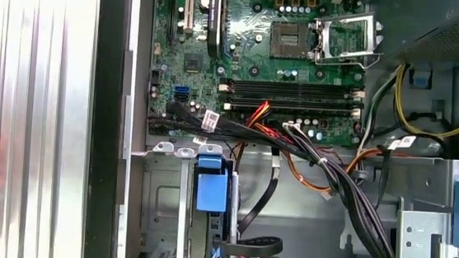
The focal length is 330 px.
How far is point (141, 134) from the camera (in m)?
0.357
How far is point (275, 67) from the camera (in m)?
0.376
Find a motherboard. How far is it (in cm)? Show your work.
Location: (237, 40)
Edges: (153, 34), (365, 44)
Size in pixels = √((365 − 153)² + (44 − 34)²) = 212 px
Physical size ≈ 24.0 cm
Distance from the camera = focal length × physical size ÷ size in pixels = 330 × 24.0 ÷ 212 = 37.4 cm
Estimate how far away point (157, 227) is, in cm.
38.8
